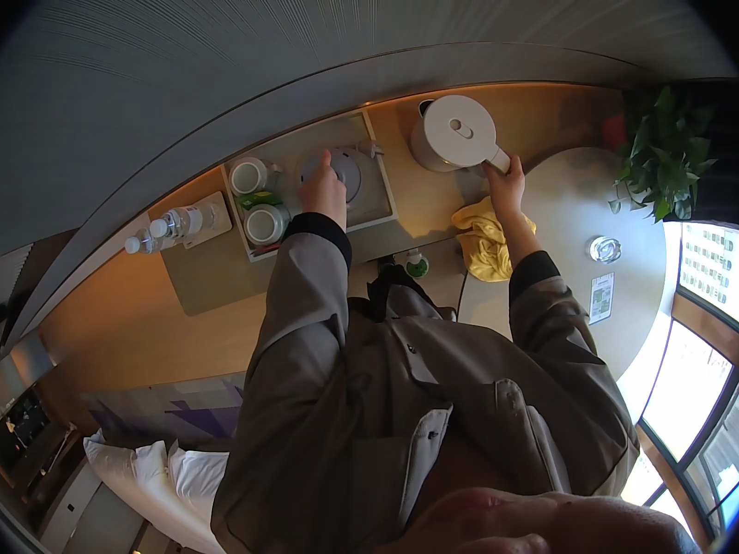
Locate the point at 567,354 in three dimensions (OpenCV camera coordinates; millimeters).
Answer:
(230, 86, 260)

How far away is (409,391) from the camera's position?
214 millimetres

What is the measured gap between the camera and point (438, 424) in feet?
0.504

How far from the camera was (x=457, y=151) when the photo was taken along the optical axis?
1.376 ft

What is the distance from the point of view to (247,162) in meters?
0.502

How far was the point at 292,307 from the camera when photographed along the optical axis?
0.925 feet

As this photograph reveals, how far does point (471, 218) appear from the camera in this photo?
57.8 cm

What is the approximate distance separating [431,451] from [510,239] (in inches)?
15.04

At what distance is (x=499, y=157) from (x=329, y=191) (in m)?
0.294

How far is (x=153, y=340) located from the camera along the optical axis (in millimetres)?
1505

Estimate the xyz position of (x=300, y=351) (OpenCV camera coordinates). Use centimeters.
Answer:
(-6.1, 6.6, 24.3)

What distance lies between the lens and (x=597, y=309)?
2.036 feet

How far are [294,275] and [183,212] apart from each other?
0.334 metres

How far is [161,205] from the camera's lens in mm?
586

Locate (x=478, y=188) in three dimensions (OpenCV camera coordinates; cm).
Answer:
(24.8, -20.1, 59.0)

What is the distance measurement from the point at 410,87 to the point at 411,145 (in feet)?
0.482

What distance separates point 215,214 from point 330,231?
0.367 meters
